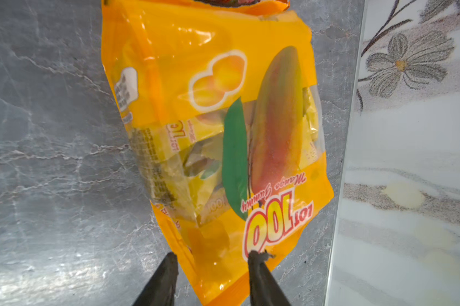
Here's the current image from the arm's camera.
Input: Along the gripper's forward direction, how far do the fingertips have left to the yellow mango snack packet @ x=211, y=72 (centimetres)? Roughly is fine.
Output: Around 3 cm to go.
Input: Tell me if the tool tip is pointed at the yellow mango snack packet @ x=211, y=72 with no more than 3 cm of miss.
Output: no
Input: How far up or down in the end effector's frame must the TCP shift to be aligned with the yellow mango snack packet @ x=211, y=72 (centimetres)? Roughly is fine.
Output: You'd move 8 cm up.
